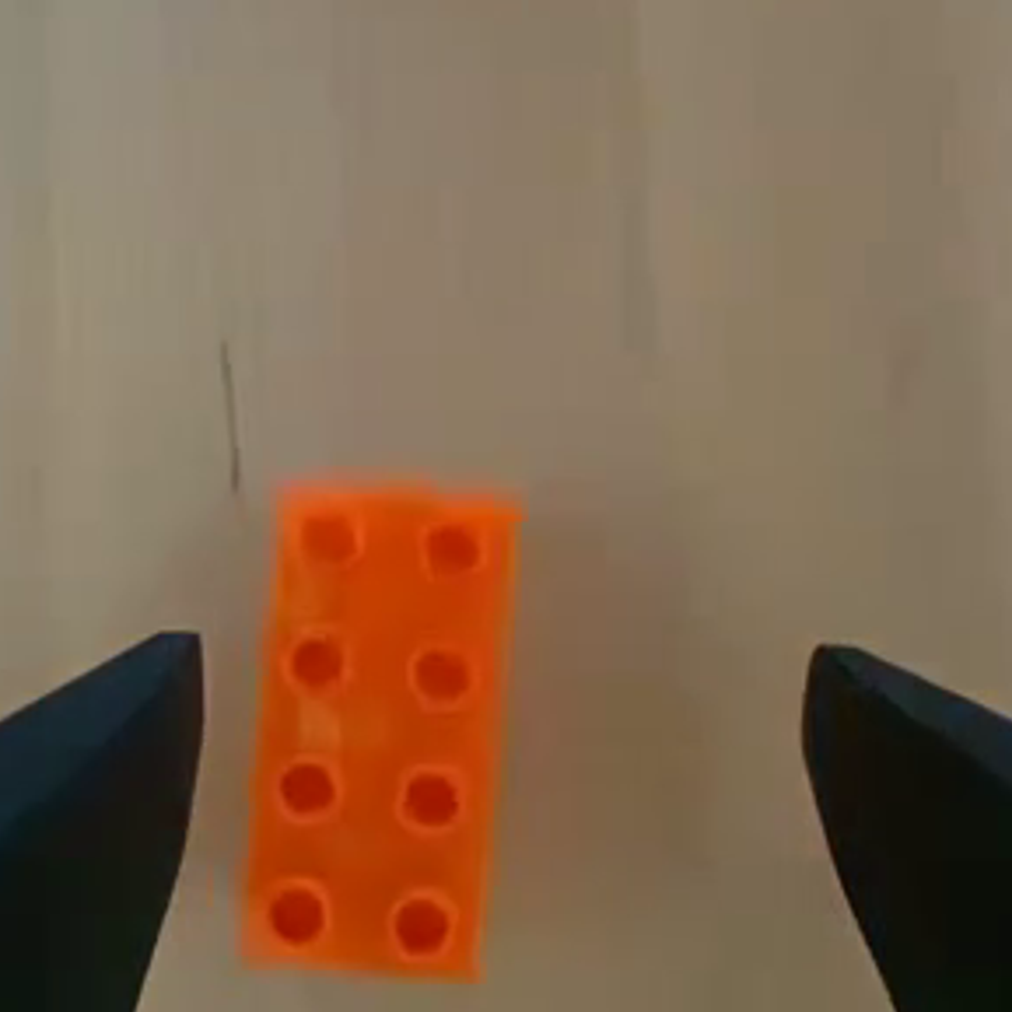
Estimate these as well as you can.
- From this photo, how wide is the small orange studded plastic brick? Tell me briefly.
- About 3.2 cm.
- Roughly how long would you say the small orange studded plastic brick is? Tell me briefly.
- About 6.4 cm.
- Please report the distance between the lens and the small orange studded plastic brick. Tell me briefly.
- That's 14.9 cm.
